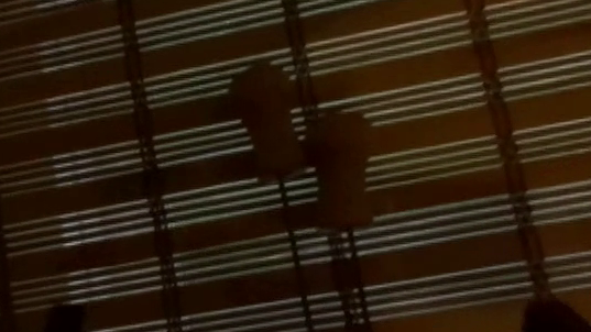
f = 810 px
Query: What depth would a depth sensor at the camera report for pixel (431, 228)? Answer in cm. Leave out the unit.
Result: 25.3
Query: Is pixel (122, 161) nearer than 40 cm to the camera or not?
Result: Yes.
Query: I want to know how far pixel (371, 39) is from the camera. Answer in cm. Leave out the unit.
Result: 26.5
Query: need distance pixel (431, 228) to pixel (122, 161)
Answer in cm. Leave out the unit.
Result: 9.9
